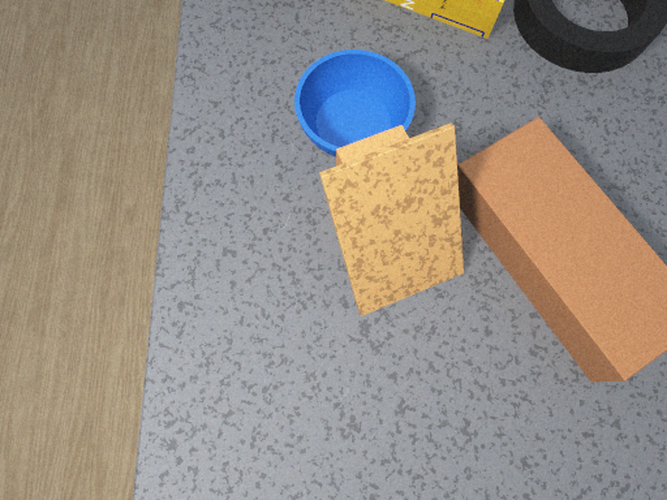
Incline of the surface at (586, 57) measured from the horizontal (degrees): 90
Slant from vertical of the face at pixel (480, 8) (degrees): 0
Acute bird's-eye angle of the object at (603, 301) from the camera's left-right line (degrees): 58
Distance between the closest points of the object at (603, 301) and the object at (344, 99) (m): 0.043
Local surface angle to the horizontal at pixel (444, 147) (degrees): 55
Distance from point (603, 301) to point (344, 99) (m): 0.229
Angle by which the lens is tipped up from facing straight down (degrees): 17
